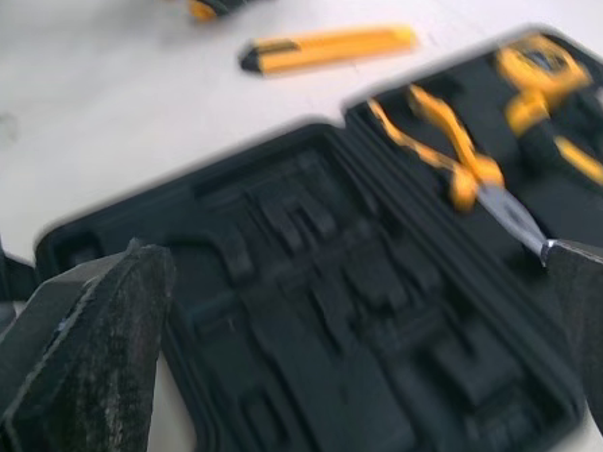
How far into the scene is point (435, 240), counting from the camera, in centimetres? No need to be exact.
Roughly 28 centimetres

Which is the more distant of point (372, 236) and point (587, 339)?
Point (372, 236)

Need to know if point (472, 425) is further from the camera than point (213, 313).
No

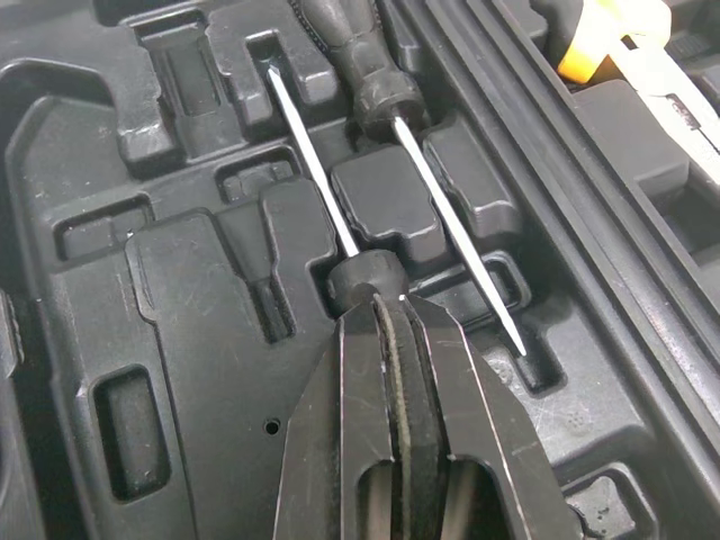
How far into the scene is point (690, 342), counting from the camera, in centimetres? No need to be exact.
Roughly 10 centimetres

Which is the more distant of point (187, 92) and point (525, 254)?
Point (187, 92)

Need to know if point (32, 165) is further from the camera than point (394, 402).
Yes

